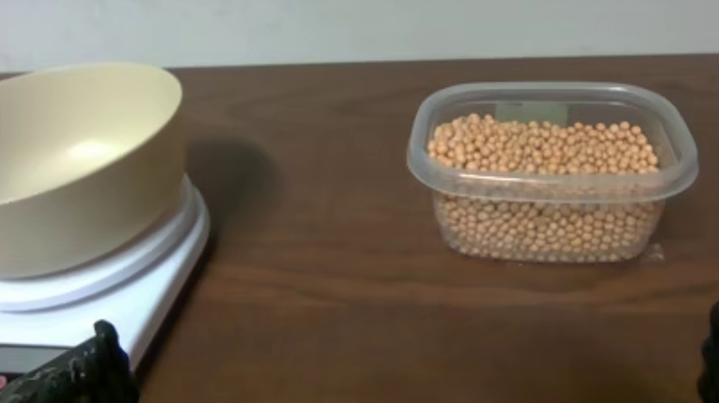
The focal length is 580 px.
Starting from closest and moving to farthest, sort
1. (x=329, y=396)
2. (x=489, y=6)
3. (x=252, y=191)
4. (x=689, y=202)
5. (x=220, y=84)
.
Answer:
(x=329, y=396) < (x=689, y=202) < (x=252, y=191) < (x=489, y=6) < (x=220, y=84)

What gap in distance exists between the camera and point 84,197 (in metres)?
0.294

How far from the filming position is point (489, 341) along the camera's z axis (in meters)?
0.304

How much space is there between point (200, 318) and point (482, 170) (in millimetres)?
183

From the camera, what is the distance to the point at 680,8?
532 millimetres

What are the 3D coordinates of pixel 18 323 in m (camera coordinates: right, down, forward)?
(-0.182, 0.065, 0.328)

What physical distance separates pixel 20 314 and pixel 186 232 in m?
0.096

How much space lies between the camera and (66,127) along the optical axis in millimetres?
413

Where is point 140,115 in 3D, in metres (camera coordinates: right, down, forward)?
(-0.148, -0.059, 0.402)

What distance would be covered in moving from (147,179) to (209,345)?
0.097m

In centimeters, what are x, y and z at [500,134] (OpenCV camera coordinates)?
(8.8, -4.2, 35.2)

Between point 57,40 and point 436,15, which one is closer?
point 436,15

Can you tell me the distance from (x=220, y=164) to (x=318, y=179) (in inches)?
3.57

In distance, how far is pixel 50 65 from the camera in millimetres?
691

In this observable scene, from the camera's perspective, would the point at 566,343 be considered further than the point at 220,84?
No

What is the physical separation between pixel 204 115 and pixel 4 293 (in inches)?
11.02

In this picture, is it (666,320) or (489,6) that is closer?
(666,320)

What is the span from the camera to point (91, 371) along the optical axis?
3.59 inches

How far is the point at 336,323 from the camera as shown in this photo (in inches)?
12.96

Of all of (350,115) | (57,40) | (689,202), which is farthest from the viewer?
(57,40)

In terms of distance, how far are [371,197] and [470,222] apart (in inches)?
4.27

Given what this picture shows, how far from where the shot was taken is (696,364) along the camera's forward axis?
27.6 centimetres

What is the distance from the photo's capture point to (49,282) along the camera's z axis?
323 millimetres
